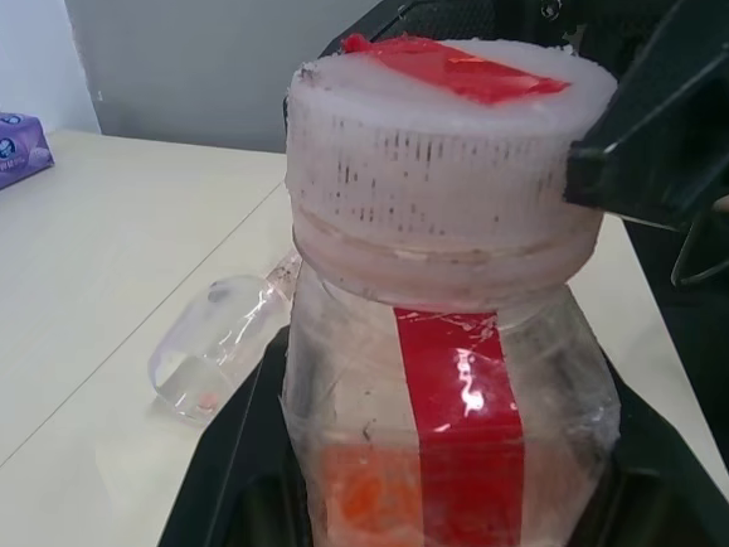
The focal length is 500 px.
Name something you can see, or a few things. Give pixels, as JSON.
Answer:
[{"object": "red label strip", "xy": [460, 408]}]

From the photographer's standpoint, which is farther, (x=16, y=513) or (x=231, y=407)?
(x=16, y=513)

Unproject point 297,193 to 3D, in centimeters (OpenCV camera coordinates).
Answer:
(-0.8, -1.0, 6.1)

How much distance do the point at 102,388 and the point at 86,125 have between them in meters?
0.675

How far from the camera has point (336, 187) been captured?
57 mm

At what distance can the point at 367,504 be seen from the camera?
60 millimetres

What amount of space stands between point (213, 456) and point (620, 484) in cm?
4.9

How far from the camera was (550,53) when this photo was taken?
7.2cm

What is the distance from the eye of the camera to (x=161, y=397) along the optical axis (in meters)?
0.306

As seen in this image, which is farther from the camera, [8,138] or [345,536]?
[8,138]

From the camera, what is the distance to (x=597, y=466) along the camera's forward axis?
0.191 feet

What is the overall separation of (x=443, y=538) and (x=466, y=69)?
0.196ft

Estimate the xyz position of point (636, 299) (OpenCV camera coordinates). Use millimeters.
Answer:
(215, 20, 379)

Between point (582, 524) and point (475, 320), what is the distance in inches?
1.25

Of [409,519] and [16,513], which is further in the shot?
[16,513]

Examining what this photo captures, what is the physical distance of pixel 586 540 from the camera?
63mm

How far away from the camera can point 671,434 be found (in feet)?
0.200

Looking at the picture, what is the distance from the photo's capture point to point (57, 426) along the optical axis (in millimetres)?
292
